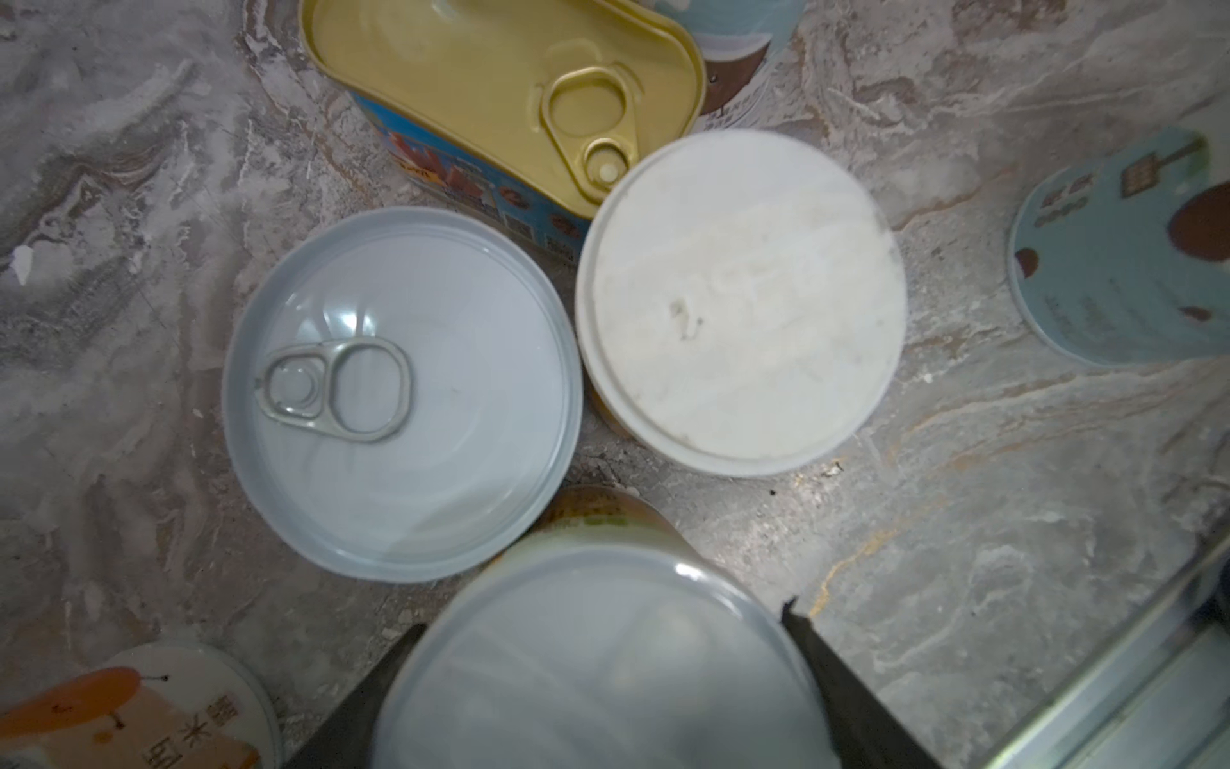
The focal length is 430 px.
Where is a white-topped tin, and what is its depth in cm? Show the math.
Pixel: (738, 300)
Opposite edges: (741, 130), (741, 477)
Size in the image = 477 - 130 = 347 px
True size ≈ 6.4 cm
Depth = focal length · true size / size in the image = 430 · 6.4 / 347 = 7.9 cm
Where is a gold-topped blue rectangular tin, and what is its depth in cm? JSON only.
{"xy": [498, 87], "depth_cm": 11.2}
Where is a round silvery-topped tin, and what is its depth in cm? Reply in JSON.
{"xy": [599, 639], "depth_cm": 6.9}
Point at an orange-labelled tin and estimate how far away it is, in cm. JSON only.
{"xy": [133, 719], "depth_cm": 11.5}
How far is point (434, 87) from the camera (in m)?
0.111
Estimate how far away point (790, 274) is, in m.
0.084
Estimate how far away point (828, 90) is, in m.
0.167
